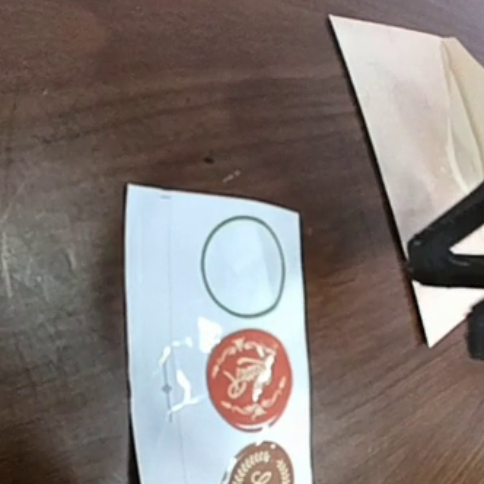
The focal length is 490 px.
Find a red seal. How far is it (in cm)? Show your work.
Pixel: (247, 368)
Opposite edges: (249, 330), (249, 430)
Apparent size = 430 - 330 = 100 px
Physical size ≈ 3.2 cm
Distance = focal length * physical size / apparent size = 490 * 3.2 / 100 = 15.7 cm
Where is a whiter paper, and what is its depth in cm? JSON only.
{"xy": [215, 277], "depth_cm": 15.0}
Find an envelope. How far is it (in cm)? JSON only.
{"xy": [445, 121], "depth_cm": 25.3}
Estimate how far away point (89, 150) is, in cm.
12.5
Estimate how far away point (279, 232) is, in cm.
16.9
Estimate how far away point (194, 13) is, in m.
0.151
